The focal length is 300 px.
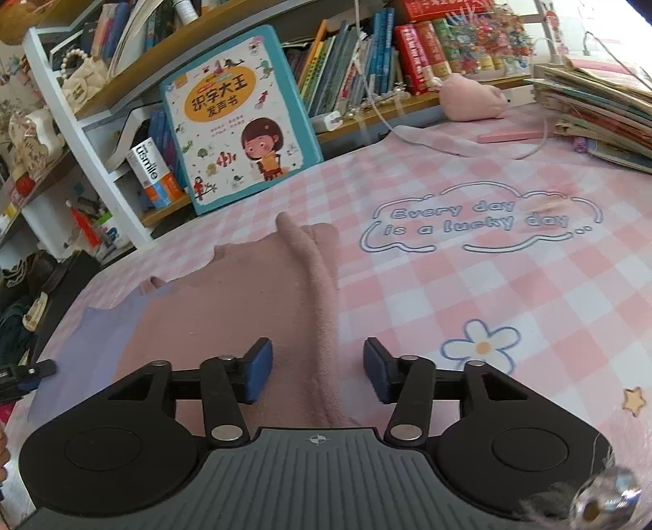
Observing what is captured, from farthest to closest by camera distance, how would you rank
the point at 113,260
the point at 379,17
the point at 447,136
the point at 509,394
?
1. the point at 113,260
2. the point at 379,17
3. the point at 447,136
4. the point at 509,394

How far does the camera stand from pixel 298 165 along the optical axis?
1.514 feet

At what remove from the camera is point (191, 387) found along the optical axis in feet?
0.29

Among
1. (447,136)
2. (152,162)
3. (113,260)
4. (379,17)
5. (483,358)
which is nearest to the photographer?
(483,358)

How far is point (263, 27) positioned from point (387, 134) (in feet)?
0.94

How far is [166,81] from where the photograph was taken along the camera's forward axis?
0.45m

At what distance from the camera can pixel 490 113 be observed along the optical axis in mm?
364

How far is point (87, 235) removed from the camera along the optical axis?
0.59 meters

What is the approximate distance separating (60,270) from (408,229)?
0.76 m

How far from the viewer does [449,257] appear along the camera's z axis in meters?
0.20

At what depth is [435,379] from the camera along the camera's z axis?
0.08 metres

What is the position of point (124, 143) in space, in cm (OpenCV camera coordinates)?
(-38.9, -26.2, 49.0)

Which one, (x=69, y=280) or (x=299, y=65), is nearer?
(x=299, y=65)

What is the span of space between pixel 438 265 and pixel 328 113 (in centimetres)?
42.3

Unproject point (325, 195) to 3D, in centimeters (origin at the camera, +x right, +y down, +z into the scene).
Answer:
(1.1, -9.6, 36.9)

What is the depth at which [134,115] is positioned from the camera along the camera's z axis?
1.513 feet

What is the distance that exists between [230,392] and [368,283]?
0.513 ft

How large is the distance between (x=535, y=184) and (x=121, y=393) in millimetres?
319

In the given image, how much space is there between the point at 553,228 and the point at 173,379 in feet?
0.81

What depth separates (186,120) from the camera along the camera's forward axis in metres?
0.47

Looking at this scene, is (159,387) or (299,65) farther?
(299,65)

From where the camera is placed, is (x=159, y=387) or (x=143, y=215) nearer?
(x=159, y=387)

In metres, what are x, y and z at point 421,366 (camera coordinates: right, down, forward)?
(0.034, 0.030, 0.091)
